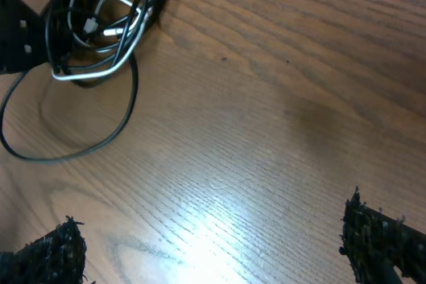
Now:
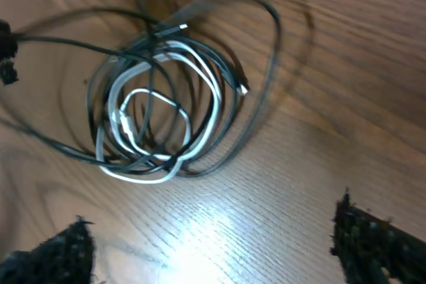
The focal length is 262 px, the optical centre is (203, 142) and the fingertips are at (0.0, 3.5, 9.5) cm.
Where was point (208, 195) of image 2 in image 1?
[223, 188]
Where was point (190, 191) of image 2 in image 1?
[204, 184]
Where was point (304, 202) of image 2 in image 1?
[326, 190]
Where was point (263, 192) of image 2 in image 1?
[283, 182]
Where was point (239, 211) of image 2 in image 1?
[258, 202]
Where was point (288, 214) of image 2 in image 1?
[310, 203]
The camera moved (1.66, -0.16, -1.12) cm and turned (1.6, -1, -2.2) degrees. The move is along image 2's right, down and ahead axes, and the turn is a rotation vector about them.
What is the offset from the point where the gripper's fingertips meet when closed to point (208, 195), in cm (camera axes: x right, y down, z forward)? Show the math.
Match in image 1: (223, 188)
Lens distortion: small
Corrected for the turn = (223, 188) rotated by (-1.6, 1, 2.2) degrees = (226, 196)
Disparity in x = 226 - 208 = 18 px
Pixels from centre = 226 - 203 = 23 px
Depth = (focal length · move right - pixels from centre · move ahead) / disparity = (262 · 1.66 - 23 · (-1.12)) / 18 = (434.92 - (-25.76)) / 18 = 460.68 / 18 = 25.6 cm
Right of the camera = (x - centre x) · depth / focal length = (208 - 203) · 25.6 / 262 = 0.5 cm
Down from the camera = (y - centre y) · depth / focal length = (195 - 142) · 25.6 / 262 = 5.2 cm
From the fingertips = (right, down, depth) - fingertips = (0.5, 5.2, 25.6) - (0.0, 3.5, 9.5) = (0.5, 1.7, 16.1) cm
Is that point where the fingertips would close? no
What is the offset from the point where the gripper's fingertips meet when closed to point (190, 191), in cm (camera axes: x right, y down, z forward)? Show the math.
Match in image 1: (204, 184)
Lens distortion: small
Corrected for the turn = (204, 184) rotated by (-1.6, 1, 2.2) degrees = (207, 192)
Disparity in x = 207 - 190 = 17 px
Pixels from centre = 207 - 203 = 4 px
Depth = (focal length · move right - pixels from centre · move ahead) / disparity = (262 · 1.66 - 4 · (-1.12)) / 17 = (434.92 - (-4.48)) / 17 = 439.4 / 17 = 25.8 cm
Right of the camera = (x - centre x) · depth / focal length = (190 - 203) · 25.8 / 262 = -1.3 cm
Down from the camera = (y - centre y) · depth / focal length = (191 - 142) · 25.8 / 262 = 4.8 cm
From the fingertips = (right, down, depth) - fingertips = (-1.3, 4.8, 25.8) - (0.0, 3.5, 9.5) = (-1.3, 1.3, 16.3) cm
Is that point where the fingertips would close? no
